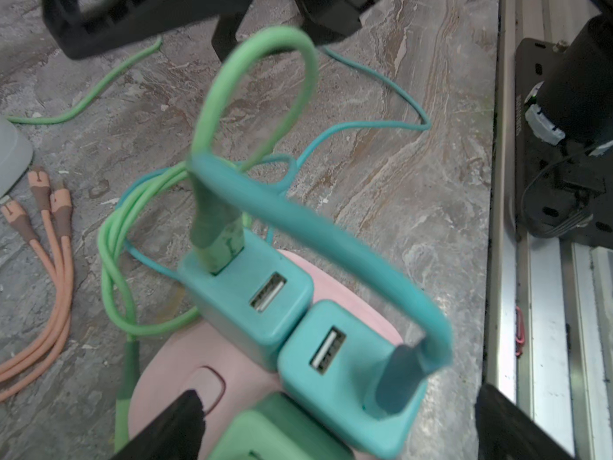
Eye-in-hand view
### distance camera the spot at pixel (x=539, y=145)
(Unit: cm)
~20.4cm

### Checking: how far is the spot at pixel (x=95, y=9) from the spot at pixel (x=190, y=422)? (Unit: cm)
~12.3cm

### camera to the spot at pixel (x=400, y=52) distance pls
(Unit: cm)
~26.8cm

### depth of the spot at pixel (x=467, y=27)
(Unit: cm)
~28.6cm

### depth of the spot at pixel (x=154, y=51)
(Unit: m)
~0.269m

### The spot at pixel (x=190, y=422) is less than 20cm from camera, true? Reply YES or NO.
YES

